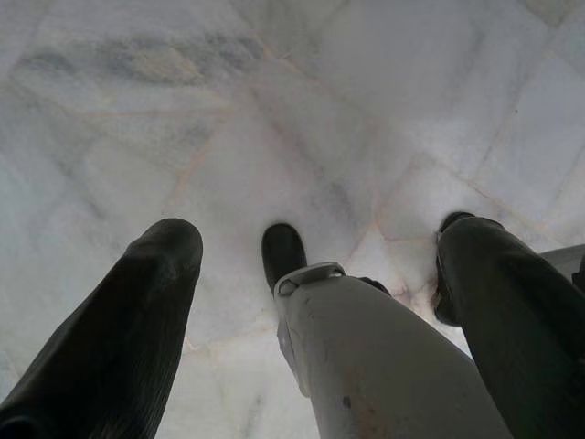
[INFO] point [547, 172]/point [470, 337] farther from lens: point [547, 172]
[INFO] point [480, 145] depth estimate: 23.8in
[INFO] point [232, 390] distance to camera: 24.1in
